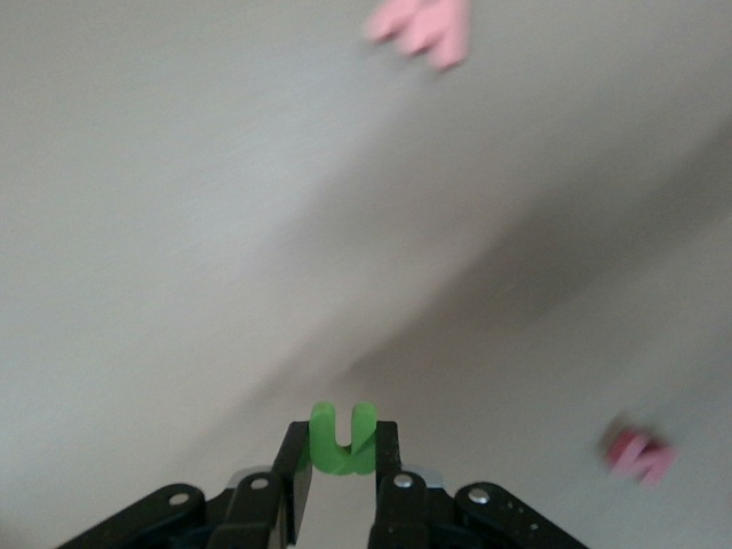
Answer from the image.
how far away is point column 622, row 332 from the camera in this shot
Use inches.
approx. 7.9 in
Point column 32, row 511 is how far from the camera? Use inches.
approx. 8.9 in
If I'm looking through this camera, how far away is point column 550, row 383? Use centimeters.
approx. 20.6 cm
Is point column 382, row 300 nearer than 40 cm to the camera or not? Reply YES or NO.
YES
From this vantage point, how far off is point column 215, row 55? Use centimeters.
approx. 17.7 cm
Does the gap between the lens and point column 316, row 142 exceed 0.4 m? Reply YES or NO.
NO
